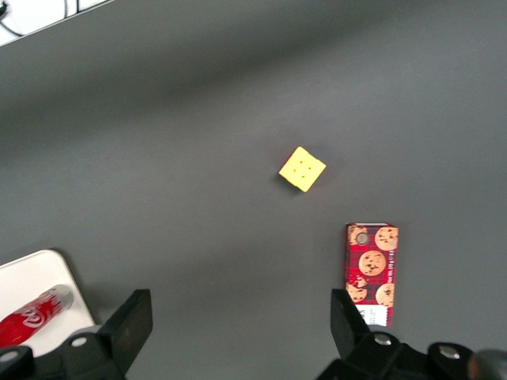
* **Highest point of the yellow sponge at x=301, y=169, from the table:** 5.6 cm
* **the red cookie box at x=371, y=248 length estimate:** 19.0 cm
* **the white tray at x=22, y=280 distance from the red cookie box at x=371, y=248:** 67.7 cm
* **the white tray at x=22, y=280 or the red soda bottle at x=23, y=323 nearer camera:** the red soda bottle
